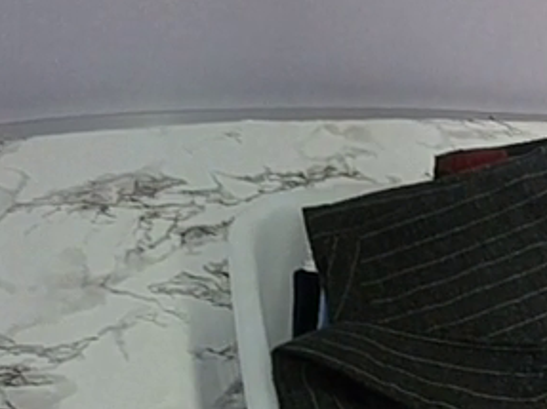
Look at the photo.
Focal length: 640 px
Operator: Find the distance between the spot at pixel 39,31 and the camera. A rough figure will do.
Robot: It's roughly 47 cm from the lens.
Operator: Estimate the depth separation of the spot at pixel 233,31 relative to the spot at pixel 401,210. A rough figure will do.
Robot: 19 cm behind.
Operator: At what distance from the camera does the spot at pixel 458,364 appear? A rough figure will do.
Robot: The camera is 26 cm from the spot at pixel 458,364.
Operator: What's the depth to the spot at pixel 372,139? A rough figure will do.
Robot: That's 56 cm.
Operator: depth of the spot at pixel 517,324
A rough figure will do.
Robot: About 27 cm from the camera.
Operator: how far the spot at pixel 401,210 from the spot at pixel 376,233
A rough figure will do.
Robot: I'd say 2 cm.
